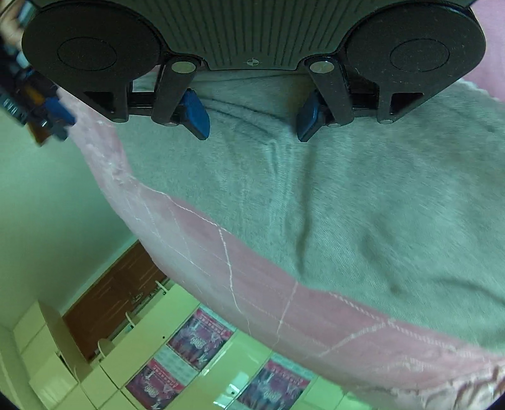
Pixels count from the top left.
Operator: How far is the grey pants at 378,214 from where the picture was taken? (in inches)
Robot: approximately 5.4in
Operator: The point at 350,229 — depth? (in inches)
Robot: approximately 6.3in
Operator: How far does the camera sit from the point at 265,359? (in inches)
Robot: approximately 58.9in
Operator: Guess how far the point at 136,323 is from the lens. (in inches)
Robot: approximately 73.1in
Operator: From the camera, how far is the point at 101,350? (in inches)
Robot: approximately 60.9in
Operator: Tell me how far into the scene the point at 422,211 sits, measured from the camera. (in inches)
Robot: approximately 4.5in
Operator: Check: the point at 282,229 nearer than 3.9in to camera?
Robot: no
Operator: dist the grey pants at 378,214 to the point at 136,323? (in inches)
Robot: approximately 97.5in
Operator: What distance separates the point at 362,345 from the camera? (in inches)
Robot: approximately 13.0in
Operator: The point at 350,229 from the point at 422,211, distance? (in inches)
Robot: approximately 2.2in
